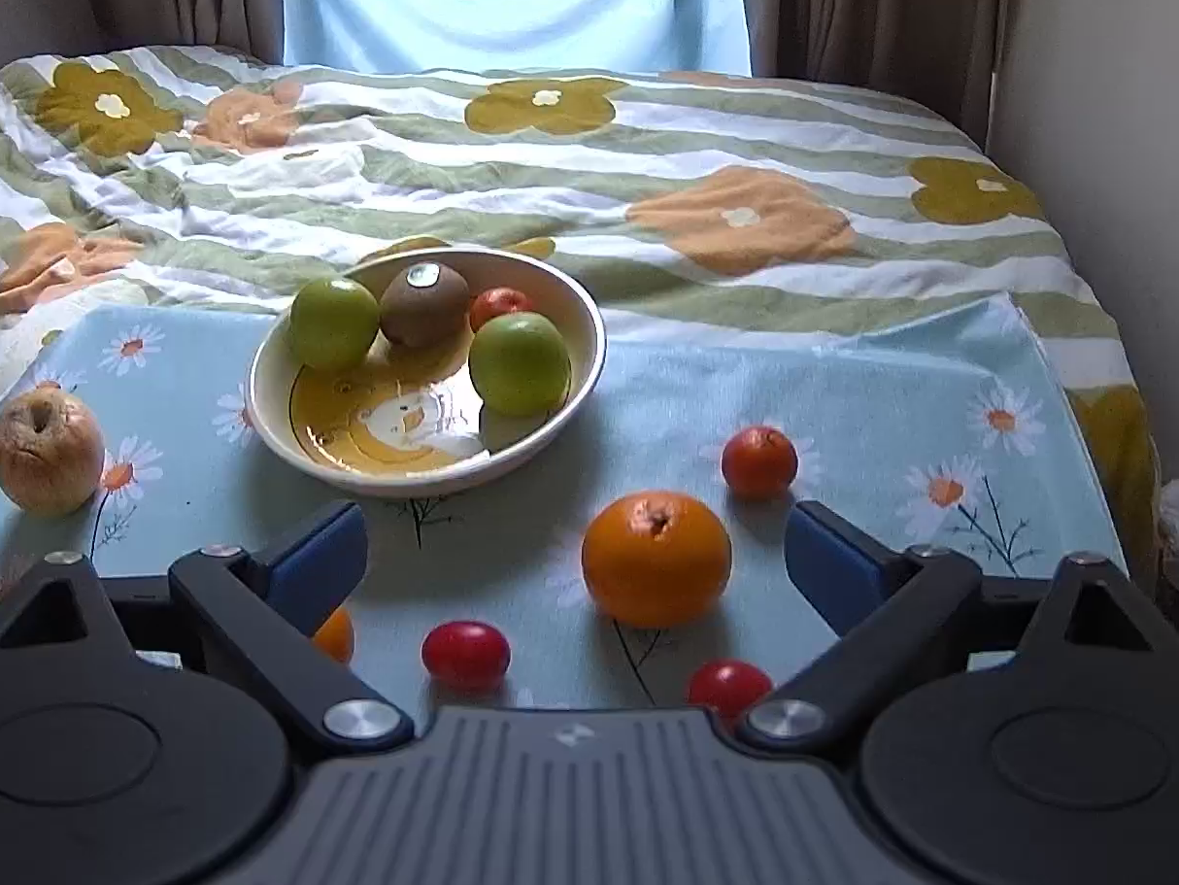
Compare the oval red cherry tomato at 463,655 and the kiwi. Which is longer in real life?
kiwi

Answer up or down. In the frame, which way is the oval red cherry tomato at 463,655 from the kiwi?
down

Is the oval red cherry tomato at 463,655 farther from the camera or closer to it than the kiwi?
closer

